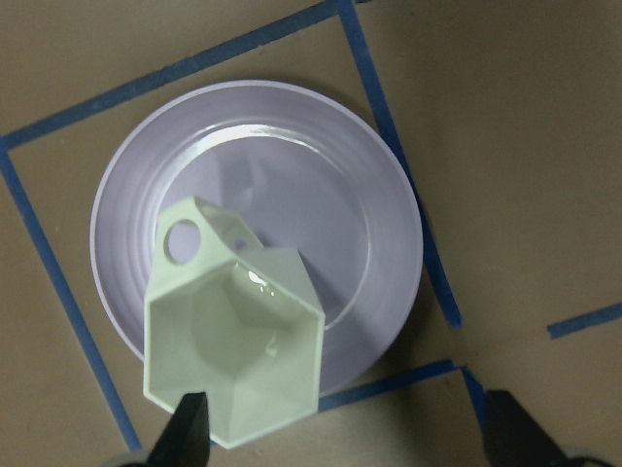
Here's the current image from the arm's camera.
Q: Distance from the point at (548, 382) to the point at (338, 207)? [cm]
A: 18.2
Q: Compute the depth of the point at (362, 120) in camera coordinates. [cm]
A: 26.3
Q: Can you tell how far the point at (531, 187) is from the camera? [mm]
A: 279
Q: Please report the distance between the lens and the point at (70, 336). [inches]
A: 12.3
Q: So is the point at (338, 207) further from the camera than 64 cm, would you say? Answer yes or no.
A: no
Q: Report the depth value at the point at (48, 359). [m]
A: 0.317
